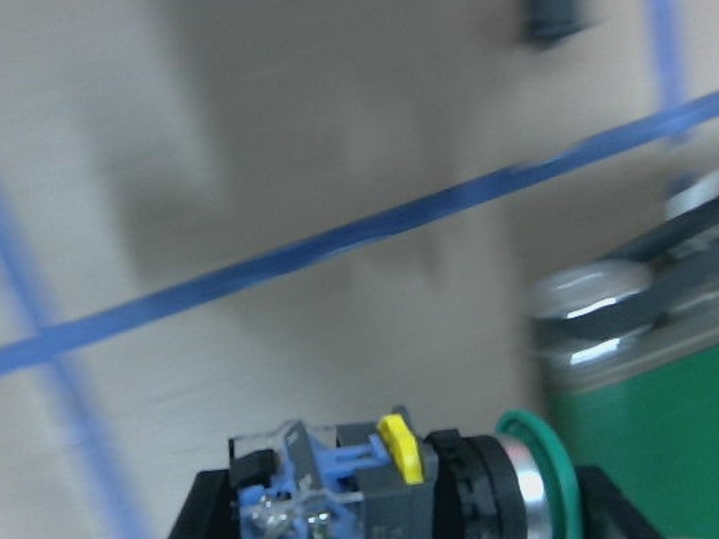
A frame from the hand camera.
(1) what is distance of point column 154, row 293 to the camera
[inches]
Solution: 9.6 inches, roughly.
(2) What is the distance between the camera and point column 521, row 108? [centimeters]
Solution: 25.0 centimeters, roughly.
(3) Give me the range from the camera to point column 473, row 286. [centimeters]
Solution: 26.1 centimeters from the camera.
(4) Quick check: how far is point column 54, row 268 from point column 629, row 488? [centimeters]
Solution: I get 22.1 centimeters.
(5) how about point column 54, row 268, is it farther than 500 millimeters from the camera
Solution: No.
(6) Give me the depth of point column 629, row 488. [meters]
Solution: 0.228 meters from the camera.
